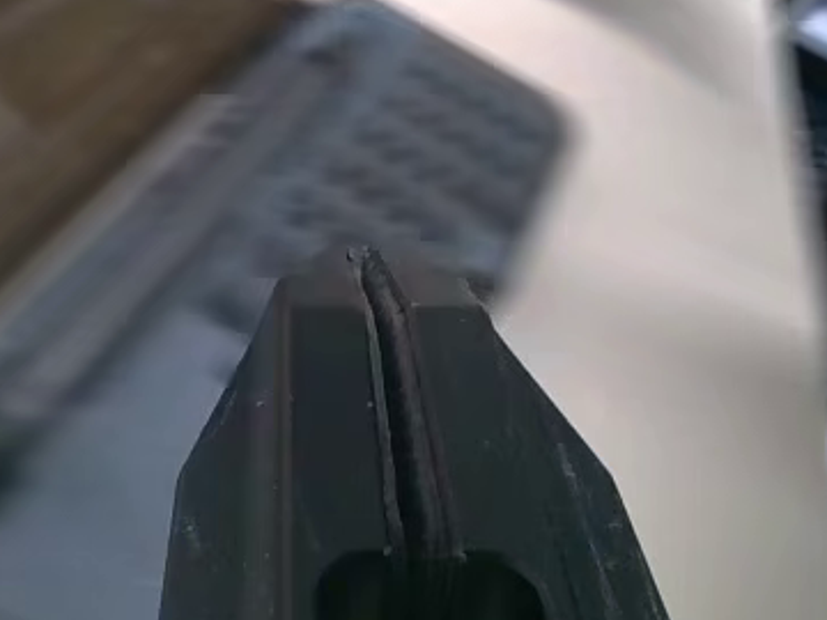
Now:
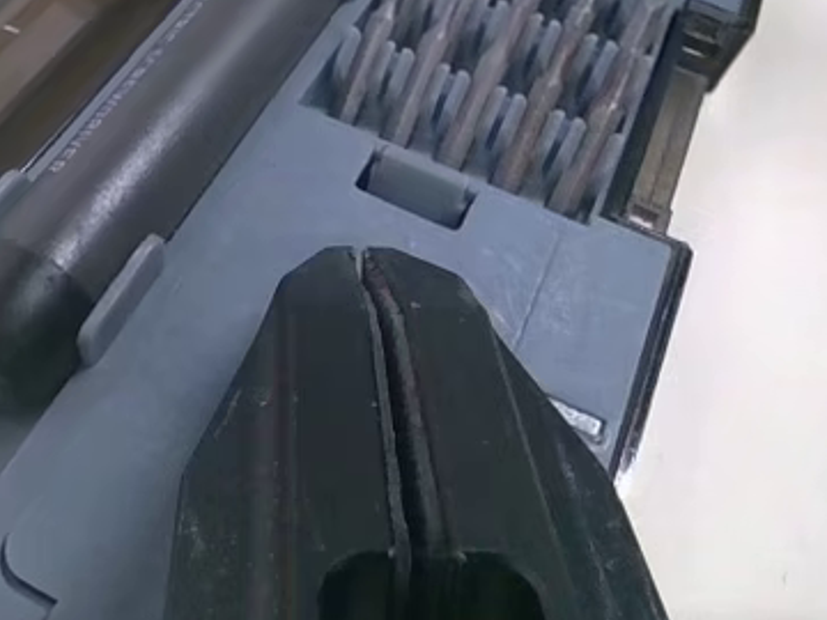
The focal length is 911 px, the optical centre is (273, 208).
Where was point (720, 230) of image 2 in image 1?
hidden
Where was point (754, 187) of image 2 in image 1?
hidden
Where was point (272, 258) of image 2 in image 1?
hidden
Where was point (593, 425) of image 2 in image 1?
hidden
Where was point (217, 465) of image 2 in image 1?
on the gripper
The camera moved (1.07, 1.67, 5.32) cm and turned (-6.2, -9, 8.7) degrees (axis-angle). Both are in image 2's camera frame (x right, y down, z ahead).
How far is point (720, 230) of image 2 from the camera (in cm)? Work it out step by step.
Match in image 1: hidden, so can't triangulate
Depth: about 13.4 cm
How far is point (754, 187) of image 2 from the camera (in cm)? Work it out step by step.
Match in image 1: hidden, so can't triangulate
Depth: about 13.9 cm
